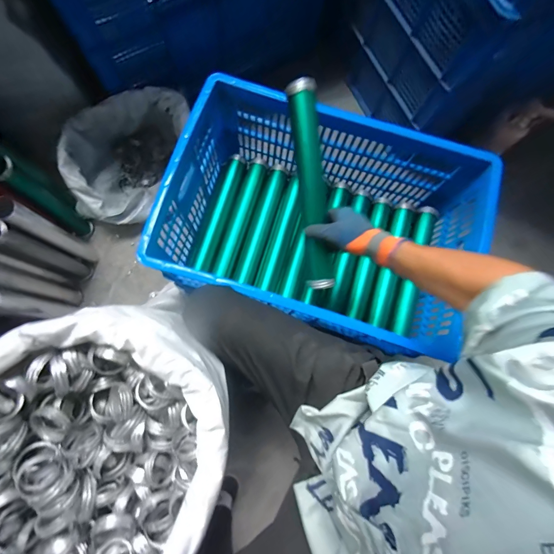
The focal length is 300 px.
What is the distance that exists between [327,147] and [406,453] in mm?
680

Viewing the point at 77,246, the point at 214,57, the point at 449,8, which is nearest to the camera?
the point at 449,8

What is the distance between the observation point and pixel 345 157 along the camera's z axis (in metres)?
0.783

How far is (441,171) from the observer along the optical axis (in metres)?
0.741

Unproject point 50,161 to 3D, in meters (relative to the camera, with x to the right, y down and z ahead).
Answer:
(-0.693, -0.350, 0.904)

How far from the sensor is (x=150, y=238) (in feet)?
1.950

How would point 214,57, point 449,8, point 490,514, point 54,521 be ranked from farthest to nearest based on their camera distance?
point 214,57 > point 449,8 > point 54,521 > point 490,514

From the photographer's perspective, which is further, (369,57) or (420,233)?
(369,57)

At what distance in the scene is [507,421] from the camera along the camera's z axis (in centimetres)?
23.5

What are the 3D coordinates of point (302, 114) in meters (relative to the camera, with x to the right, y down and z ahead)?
(0.044, -0.291, 0.567)

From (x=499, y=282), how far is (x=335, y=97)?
106.1cm

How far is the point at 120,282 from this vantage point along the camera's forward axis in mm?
920

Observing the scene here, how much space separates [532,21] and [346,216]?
65.4 cm

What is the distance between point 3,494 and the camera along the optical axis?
0.376m

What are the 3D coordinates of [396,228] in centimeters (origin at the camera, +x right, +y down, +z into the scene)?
(30.1, -11.9, 80.1)

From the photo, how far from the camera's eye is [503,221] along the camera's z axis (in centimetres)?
112.8

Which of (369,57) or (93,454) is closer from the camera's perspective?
(93,454)

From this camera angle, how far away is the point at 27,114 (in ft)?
2.708

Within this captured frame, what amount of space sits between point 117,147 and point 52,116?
0.587ft

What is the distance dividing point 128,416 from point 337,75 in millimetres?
1239

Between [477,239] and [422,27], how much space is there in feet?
1.828

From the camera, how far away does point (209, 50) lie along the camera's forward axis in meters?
0.928

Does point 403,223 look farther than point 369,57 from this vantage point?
No
